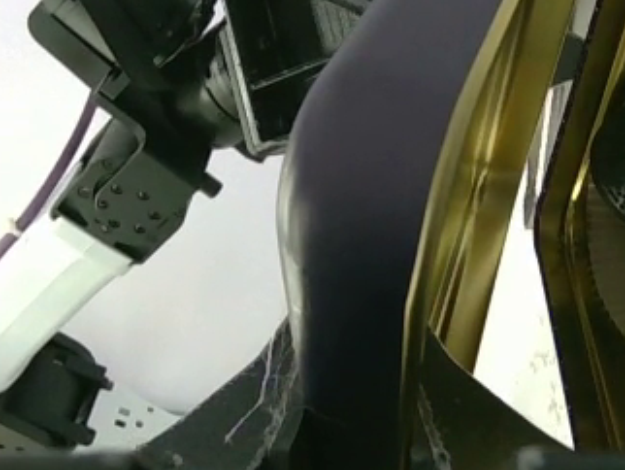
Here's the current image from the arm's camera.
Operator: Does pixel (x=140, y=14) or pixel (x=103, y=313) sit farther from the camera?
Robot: It's pixel (x=103, y=313).
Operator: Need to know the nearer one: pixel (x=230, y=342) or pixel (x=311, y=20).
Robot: It's pixel (x=311, y=20).
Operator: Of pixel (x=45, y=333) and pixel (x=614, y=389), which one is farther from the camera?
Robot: Farther: pixel (x=45, y=333)
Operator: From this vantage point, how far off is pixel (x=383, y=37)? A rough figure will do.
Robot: Approximately 8 centimeters.
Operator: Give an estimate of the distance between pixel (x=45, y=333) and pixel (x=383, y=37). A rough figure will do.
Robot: Approximately 46 centimeters.
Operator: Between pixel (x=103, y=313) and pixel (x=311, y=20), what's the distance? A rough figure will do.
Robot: I get 76 centimeters.
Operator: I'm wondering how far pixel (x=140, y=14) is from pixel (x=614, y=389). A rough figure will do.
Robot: Roughly 27 centimeters in a straight line.
